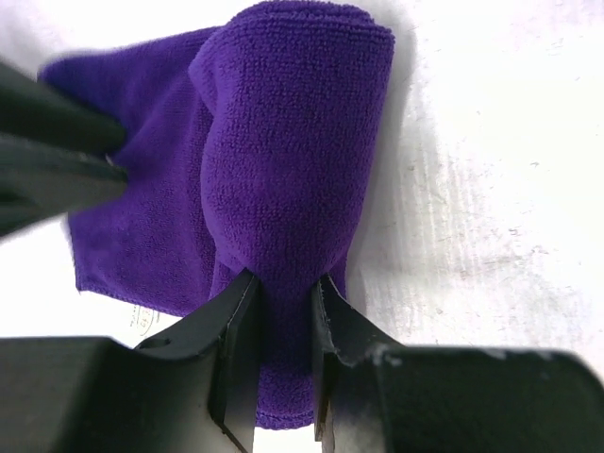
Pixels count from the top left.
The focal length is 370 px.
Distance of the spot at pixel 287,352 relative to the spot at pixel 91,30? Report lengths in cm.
I get 17.8 centimeters.
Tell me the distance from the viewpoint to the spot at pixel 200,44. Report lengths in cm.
Roughly 15.5 centimeters.
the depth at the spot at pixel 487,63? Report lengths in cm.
The spot at pixel 487,63 sits about 12.5 centimeters away.
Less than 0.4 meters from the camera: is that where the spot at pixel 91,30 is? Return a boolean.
true
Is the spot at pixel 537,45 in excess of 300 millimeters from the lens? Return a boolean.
false
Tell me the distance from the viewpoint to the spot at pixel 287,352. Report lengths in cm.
That's 12.6 centimeters.
